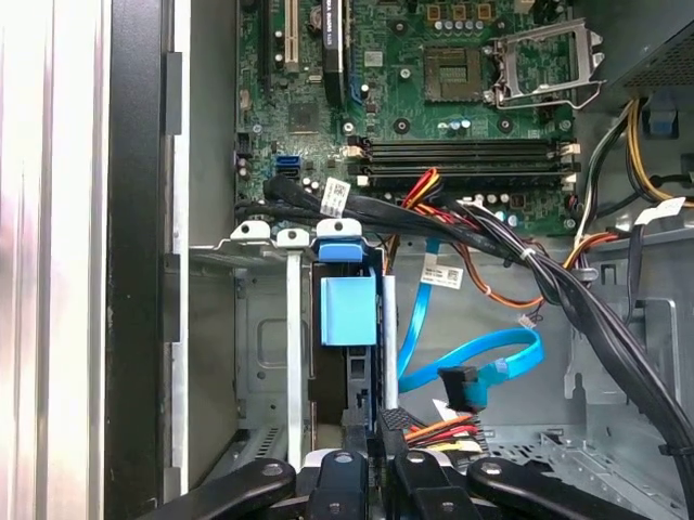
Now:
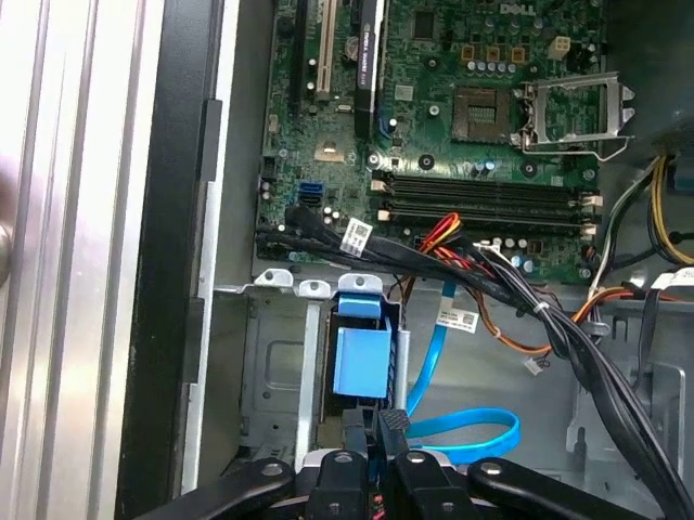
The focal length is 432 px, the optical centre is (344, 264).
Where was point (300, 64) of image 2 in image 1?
[267, 37]
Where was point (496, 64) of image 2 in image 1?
[463, 22]
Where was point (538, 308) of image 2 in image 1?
[524, 254]
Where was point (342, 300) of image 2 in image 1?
[322, 246]
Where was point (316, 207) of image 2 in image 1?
[294, 179]
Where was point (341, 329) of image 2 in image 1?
[323, 279]
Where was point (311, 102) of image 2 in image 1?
[281, 75]
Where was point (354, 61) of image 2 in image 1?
[319, 29]
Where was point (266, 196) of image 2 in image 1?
[243, 172]
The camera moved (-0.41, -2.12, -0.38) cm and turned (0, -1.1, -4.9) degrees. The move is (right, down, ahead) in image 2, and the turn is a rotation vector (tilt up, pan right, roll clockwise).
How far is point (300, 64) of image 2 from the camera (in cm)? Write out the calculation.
Same point in image 1: (267, 37)
Lens distortion: small
Without the rotation = (267, 37) rotated by (0, 1.1, 4.9) degrees = (295, 32)
Parallax in y = 32 - 64 = -32 px
Pixels from centre = 32 - 264 = -232 px
Depth = (focal length · move down - pixels from centre · move ahead) / parallax = (432 · (-2.12) - (-232) · (-0.38)) / (-32) = (-915.84 - 88.16) / (-32) = -1004 / (-32) = 31.4 cm
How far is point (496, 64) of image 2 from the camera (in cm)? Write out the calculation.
Same point in image 1: (463, 22)
Lens distortion: small
Without the rotation = (463, 22) rotated by (0, 1.1, 4.9) degrees = (492, 32)
Parallax in y = 32 - 64 = -32 px
Pixels from centre = 32 - 264 = -232 px
Depth = (focal length · move down - pixels from centre · move ahead) / parallax = (432 · (-2.12) - (-232) · (-0.38)) / (-32) = (-915.84 - 88.16) / (-32) = -1004 / (-32) = 31.4 cm
